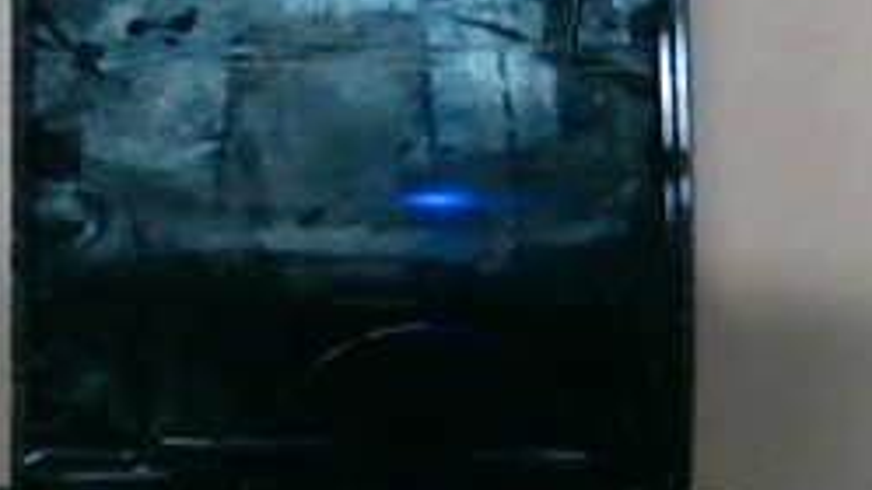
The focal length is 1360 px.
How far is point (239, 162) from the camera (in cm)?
15.0
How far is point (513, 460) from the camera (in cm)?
14.9
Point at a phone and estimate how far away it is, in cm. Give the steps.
Pixel: (355, 173)
Edges: (15, 395), (691, 395)
Size in pixels = 691 − 15 = 676 px
Actual size ≈ 7.4 cm
Distance = focal length × actual size / size in pixels = 1360 × 7.4 / 676 = 14.9 cm
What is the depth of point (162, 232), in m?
0.150
